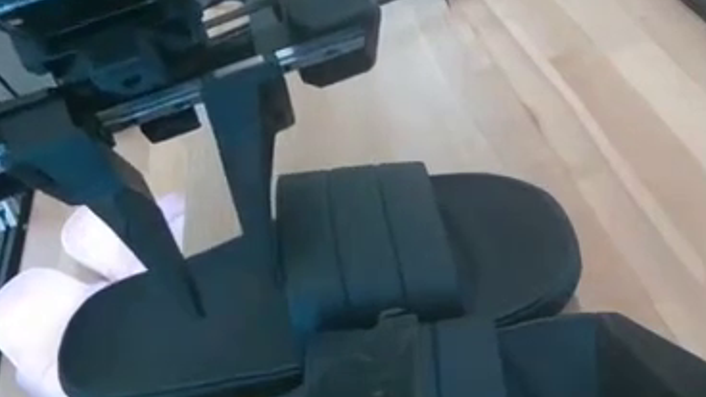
Measured from the camera, the point at (96, 269) is 60 cm away.
When the point at (490, 292) and the point at (401, 96) are compared by camera distance, the farther is the point at (401, 96).
The point at (601, 60) and the point at (154, 171) differ in depth, and the closer of them is the point at (601, 60).
Between the point at (520, 282) and the point at (553, 83), the object deeper in the scene is the point at (553, 83).
